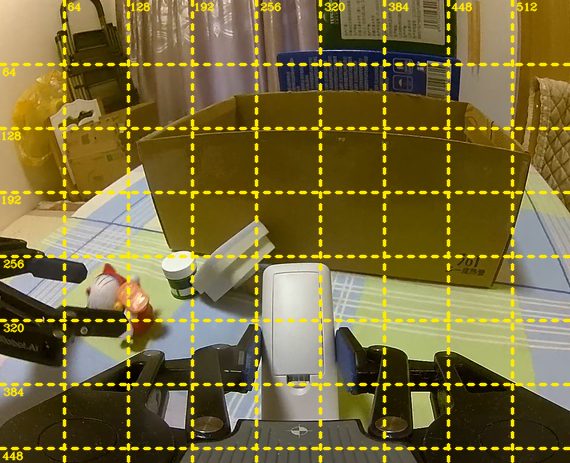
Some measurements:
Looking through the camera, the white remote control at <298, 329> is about 135mm away.
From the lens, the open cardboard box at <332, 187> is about 232mm away.
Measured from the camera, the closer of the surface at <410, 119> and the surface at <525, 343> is the surface at <525, 343>.
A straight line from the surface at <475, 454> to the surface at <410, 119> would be 403mm long.
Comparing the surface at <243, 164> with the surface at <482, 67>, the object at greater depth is the surface at <482, 67>.
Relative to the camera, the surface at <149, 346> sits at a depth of 221mm.
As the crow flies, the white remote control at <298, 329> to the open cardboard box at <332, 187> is 128mm.
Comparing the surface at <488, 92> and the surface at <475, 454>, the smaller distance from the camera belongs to the surface at <475, 454>.
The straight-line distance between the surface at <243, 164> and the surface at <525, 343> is 268mm.
